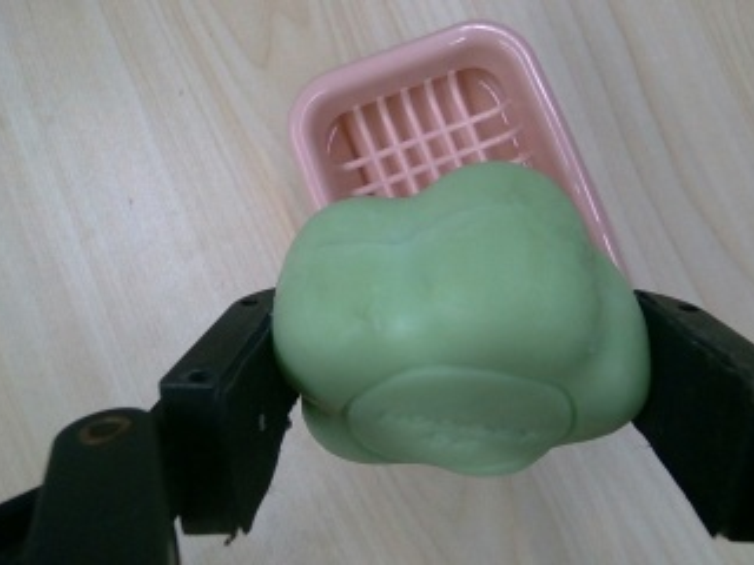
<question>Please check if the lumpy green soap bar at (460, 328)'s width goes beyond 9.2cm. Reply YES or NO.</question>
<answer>NO.</answer>
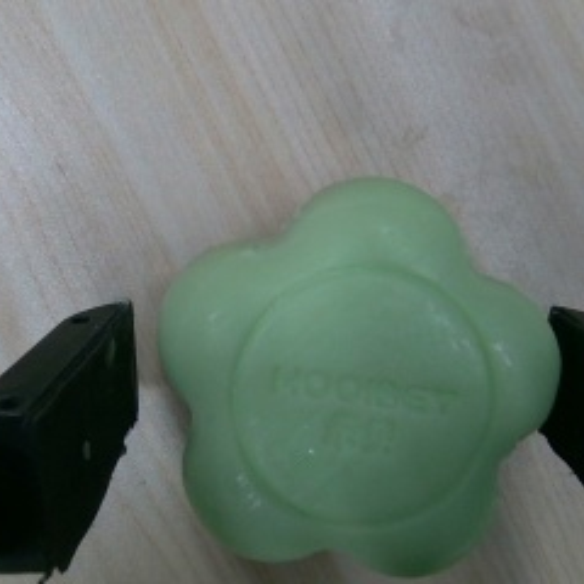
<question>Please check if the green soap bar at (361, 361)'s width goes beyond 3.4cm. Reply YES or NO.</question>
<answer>YES.</answer>
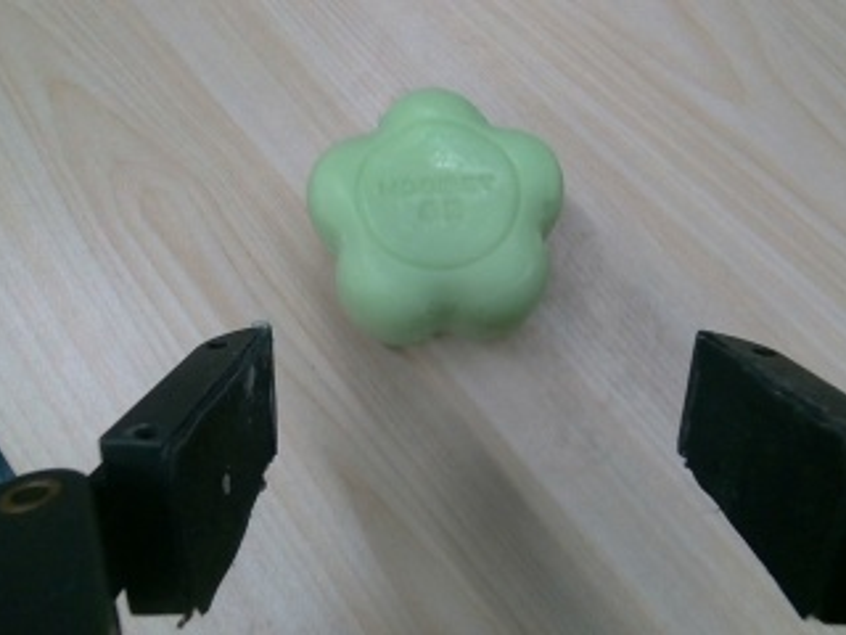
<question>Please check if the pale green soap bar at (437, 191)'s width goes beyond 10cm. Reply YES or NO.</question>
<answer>NO.</answer>
